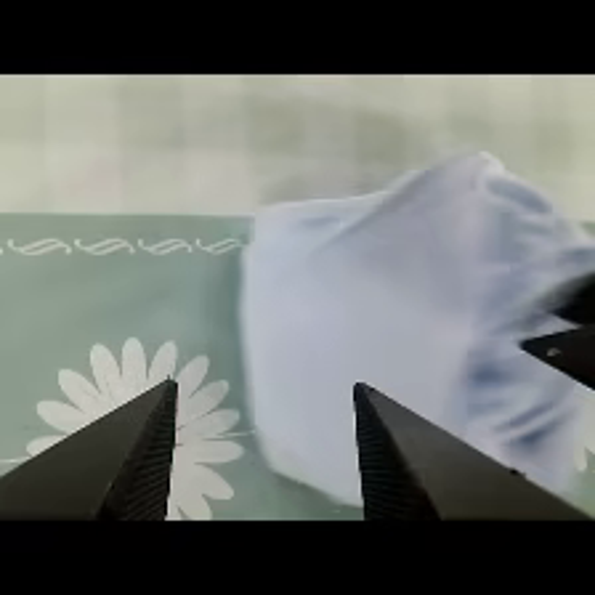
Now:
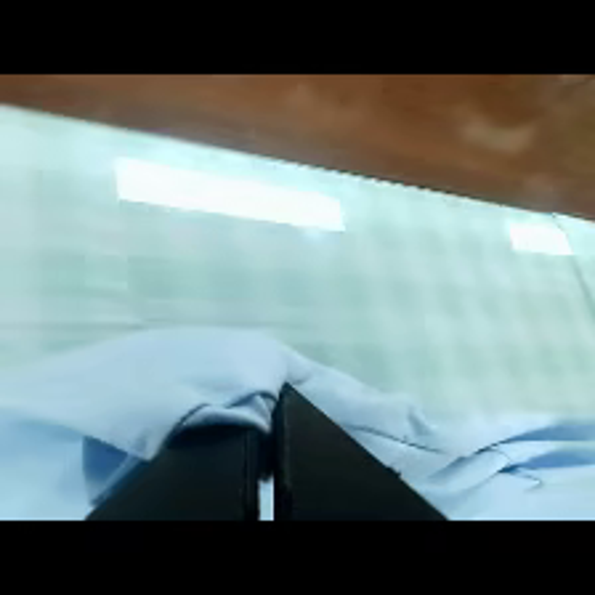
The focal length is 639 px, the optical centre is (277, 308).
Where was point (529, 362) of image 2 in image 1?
out of view
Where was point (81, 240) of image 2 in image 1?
out of view
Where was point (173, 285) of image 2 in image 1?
out of view
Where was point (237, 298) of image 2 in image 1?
out of view
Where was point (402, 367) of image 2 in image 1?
out of view
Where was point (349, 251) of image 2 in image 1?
out of view
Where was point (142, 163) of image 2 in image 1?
out of view
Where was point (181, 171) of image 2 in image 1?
out of view
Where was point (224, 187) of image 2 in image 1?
out of view
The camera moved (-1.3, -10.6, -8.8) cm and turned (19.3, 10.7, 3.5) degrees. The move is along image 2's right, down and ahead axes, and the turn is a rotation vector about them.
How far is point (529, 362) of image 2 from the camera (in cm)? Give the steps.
Same point in image 1: out of view, so can't triangulate
Estimated depth ~ 73.6 cm
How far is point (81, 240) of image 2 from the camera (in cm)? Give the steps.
Same point in image 1: out of view, so can't triangulate
Estimated depth ~ 50.6 cm
